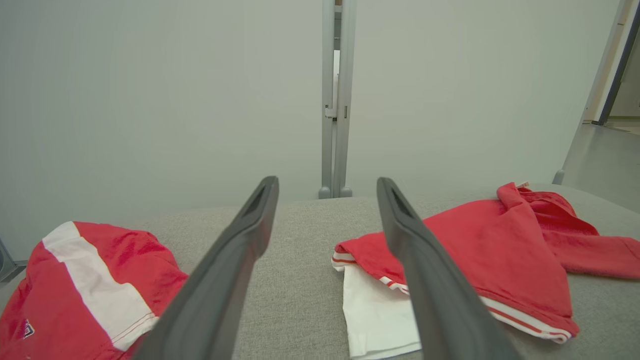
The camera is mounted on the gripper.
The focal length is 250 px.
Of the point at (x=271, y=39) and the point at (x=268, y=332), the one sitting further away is the point at (x=271, y=39).
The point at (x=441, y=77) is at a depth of 72.3 centimeters.
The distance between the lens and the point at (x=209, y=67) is 61.1 centimeters.
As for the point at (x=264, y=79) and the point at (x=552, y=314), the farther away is the point at (x=264, y=79).
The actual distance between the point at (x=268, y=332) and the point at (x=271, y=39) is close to 63.7 centimeters.
